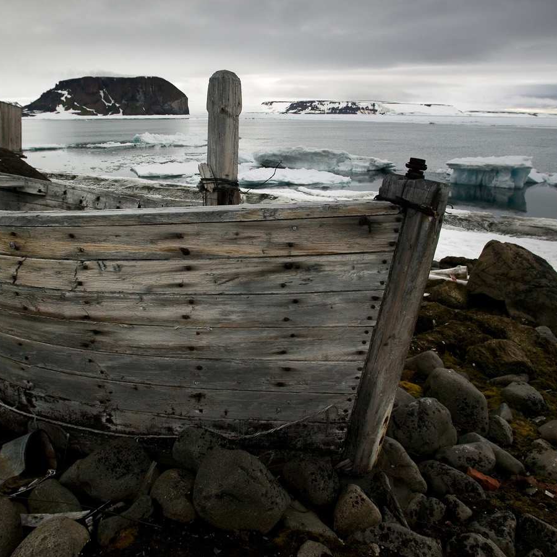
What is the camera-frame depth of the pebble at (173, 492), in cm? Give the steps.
Edge pixels: (173, 468), (173, 520)
Real size parallel to the image plane ≈ 28.5 cm
Apparent size = 520 - 468 = 52 px
Focal length ≈ 440 px
Distance from the camera = focal length × real size / apparent size = 440 × 28.5 / 52 = 241.2 cm
